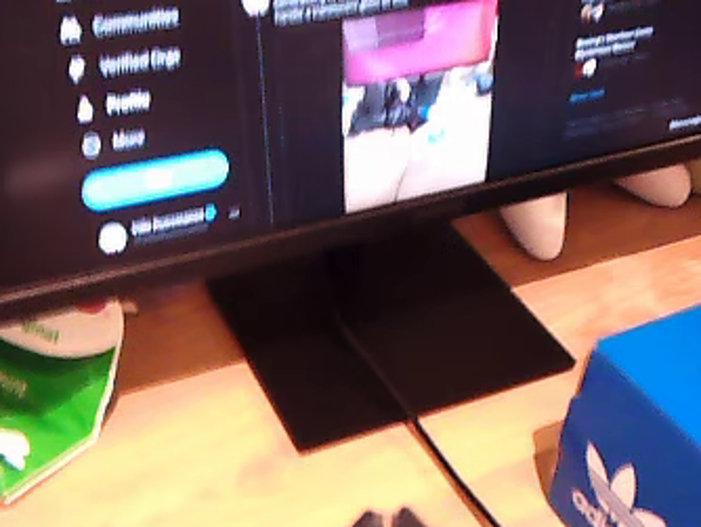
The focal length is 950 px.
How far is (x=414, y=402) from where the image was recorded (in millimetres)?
543

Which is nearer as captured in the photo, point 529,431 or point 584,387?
point 584,387

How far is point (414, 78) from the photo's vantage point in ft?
1.516

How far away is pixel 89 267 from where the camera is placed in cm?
43.5

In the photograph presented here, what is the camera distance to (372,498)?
19.28 inches

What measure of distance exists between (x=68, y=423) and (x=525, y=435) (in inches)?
9.98

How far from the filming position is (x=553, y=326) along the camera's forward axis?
0.613 metres

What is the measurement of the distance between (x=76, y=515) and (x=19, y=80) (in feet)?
0.719

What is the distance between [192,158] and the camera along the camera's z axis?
1.416 feet

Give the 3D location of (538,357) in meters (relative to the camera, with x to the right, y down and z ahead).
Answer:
(0.115, 0.058, 0.577)

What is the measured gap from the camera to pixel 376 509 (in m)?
0.484

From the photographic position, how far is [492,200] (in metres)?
0.521

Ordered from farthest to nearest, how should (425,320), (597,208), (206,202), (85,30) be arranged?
(597,208) > (425,320) > (206,202) > (85,30)

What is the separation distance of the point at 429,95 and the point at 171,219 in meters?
0.139

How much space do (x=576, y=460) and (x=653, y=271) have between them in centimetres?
25.2

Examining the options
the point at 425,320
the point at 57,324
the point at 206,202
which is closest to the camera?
the point at 206,202

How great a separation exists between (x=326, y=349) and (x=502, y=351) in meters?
0.109

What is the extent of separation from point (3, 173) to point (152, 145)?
2.46 inches

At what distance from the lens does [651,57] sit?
1.701 ft

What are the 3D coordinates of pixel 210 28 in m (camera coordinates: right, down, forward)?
(-0.058, -0.098, 0.408)

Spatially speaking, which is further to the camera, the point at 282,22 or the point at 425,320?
the point at 425,320

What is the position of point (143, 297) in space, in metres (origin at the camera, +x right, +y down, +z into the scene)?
(-0.135, 0.022, 0.621)
